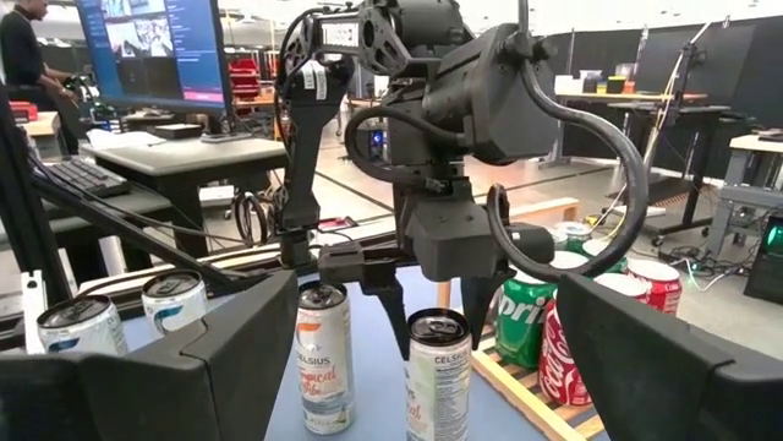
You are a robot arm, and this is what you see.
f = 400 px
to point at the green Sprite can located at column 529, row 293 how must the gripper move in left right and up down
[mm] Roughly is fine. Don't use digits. right: one hundred forty-five millimetres; down: one hundred eighty-two millimetres
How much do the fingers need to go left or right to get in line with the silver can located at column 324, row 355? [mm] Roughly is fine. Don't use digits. left: seventy-seven millimetres
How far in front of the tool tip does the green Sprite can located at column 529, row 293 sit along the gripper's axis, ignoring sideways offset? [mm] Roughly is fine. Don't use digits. three hundred eight millimetres
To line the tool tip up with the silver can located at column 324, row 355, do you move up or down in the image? down
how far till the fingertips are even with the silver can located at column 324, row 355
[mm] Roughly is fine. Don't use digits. two hundred nine millimetres
